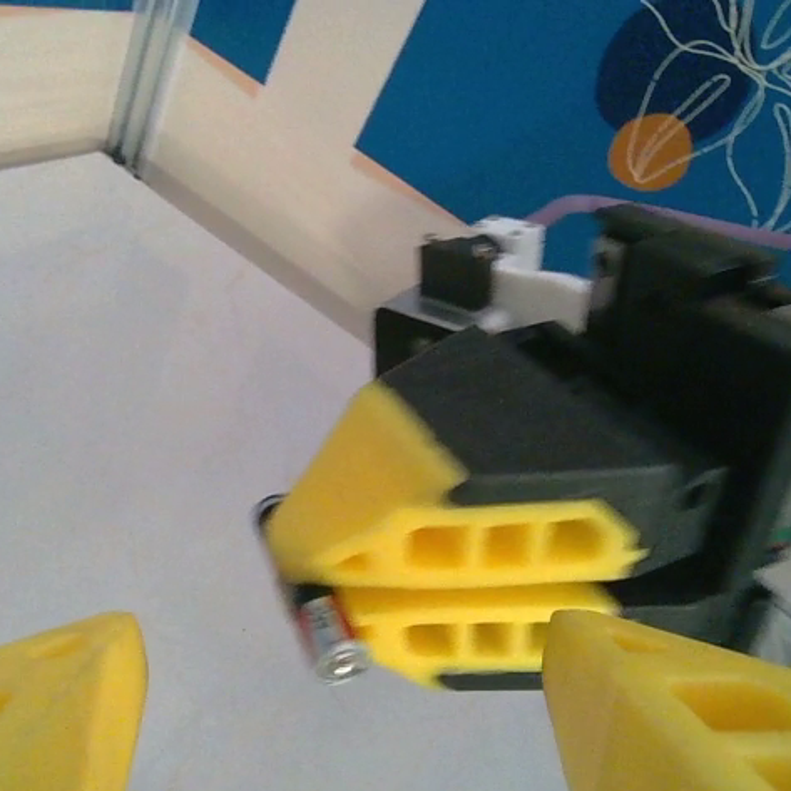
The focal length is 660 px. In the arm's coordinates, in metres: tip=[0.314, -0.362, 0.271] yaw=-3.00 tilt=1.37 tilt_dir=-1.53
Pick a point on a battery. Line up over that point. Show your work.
Battery: at (338, 656)
Where the gripper would land: below the picture
Offset right in the picture ≈ 0.007 m
Offset up in the picture ≈ 0.009 m
Picture right, in the arm's axes = (cos(yaw), sin(yaw)) = (cos(-3.00), sin(-3.00)) = (-0.990, -0.141)
Picture up, in the arm's axes = (-sin(yaw), cos(yaw)) = (0.141, -0.990)
Move = offset right × picture right + offset up × picture up = 0.007 × (-0.990, -0.141) + 0.009 × (0.141, -0.990) = (-0.006, -0.010) m
Goal = tip + move = (0.314, -0.362) + (-0.006, -0.010) = (0.308, -0.372) m
Length of the move = √((-0.006)² + (-0.010)²) = 0.012 m
Lined up before moving (within 0.02 m)? 0.012 < 0.02, so yes
